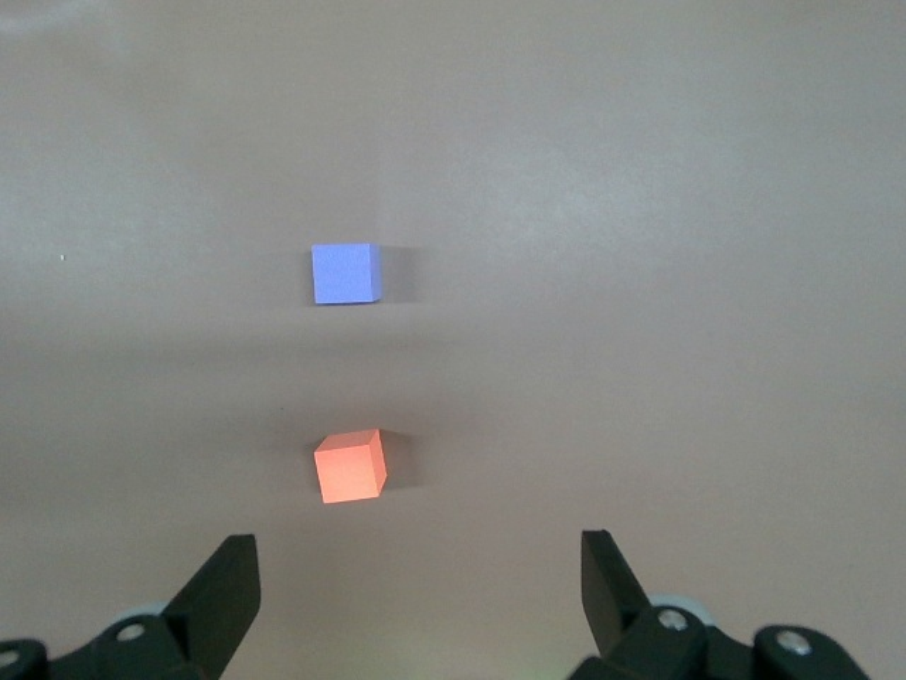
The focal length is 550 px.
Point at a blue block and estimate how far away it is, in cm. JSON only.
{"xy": [347, 268], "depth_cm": 56.2}
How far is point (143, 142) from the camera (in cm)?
60.6
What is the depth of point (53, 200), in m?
0.619
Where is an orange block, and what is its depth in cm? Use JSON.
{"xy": [347, 459], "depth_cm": 59.4}
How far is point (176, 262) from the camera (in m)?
0.626
